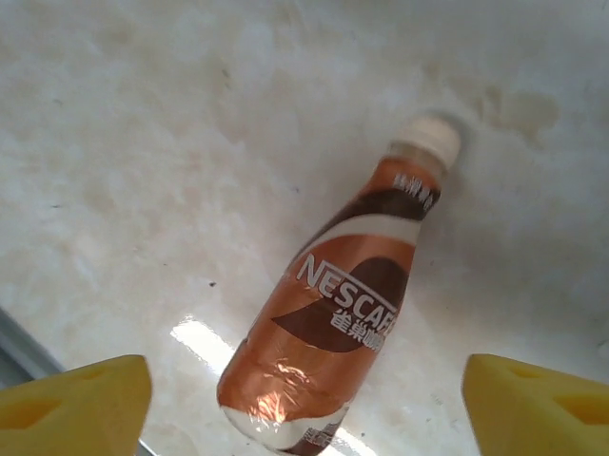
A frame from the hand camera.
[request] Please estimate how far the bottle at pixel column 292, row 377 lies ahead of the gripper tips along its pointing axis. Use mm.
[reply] roughly 38 millimeters
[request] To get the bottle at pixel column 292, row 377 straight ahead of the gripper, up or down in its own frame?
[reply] down
